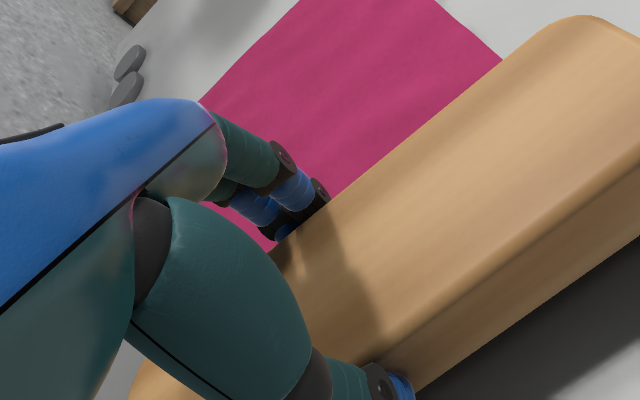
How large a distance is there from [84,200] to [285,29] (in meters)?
0.346

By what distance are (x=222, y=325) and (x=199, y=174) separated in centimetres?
4.0

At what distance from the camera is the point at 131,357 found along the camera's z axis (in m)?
0.319

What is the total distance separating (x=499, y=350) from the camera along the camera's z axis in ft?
0.559

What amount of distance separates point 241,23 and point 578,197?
1.307 ft

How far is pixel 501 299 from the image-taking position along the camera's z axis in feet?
0.464

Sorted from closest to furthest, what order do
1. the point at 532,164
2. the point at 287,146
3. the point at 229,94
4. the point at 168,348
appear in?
the point at 168,348
the point at 532,164
the point at 287,146
the point at 229,94

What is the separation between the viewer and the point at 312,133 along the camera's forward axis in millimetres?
300

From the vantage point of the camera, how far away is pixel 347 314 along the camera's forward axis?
153 millimetres

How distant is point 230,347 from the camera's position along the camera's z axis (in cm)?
8.6

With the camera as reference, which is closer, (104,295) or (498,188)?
(104,295)

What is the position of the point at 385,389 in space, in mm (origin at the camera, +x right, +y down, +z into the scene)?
(18, 52, 130)

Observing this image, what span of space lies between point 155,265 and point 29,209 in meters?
0.023

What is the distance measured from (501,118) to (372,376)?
88 mm

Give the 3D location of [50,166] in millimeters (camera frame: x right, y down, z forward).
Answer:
(-41, -5, 71)

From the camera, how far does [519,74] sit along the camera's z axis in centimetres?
15.2

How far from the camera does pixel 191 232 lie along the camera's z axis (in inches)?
3.32

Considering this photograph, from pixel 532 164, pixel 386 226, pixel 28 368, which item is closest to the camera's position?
pixel 28 368

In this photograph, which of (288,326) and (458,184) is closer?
(288,326)

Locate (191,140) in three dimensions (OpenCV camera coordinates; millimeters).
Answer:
(-30, -14, 111)

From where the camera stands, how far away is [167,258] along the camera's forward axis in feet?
0.267

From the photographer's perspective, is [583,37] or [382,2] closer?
[583,37]

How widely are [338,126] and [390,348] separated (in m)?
0.171
